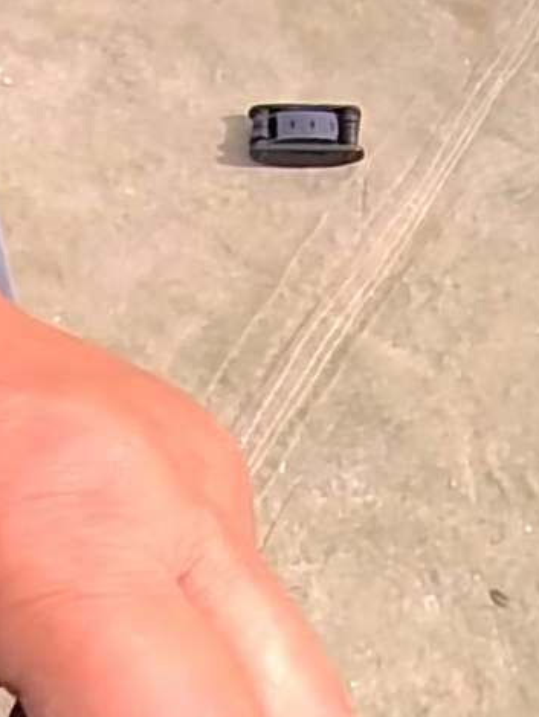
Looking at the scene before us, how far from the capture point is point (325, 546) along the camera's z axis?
69.2cm

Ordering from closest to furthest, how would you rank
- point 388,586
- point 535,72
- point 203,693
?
1. point 203,693
2. point 388,586
3. point 535,72

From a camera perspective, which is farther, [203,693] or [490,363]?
[490,363]

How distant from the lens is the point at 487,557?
2.246 feet

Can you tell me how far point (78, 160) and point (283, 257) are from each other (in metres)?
0.184

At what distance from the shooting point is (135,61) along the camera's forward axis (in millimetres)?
817

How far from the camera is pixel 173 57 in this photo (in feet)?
2.676

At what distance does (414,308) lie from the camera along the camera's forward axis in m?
0.739

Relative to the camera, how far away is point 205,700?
0.479ft

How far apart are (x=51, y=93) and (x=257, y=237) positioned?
0.218m

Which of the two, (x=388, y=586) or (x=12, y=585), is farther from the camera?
(x=388, y=586)

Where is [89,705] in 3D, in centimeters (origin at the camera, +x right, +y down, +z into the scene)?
(-2.4, 4.5, 14.4)

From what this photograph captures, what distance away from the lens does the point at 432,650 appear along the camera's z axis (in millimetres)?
668

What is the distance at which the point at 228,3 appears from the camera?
82.6 cm

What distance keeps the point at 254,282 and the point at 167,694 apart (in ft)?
2.004

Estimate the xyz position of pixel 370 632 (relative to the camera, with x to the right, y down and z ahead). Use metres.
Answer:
(0.064, 0.169, 0.672)

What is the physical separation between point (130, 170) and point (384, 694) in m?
0.412

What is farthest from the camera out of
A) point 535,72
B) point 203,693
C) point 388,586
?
point 535,72

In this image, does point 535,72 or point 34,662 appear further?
point 535,72

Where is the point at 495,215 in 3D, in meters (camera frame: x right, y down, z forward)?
(0.169, -0.107, 0.758)

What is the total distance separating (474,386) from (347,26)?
0.316 m

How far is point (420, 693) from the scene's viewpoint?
0.661 meters

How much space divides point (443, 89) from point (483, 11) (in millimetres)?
85
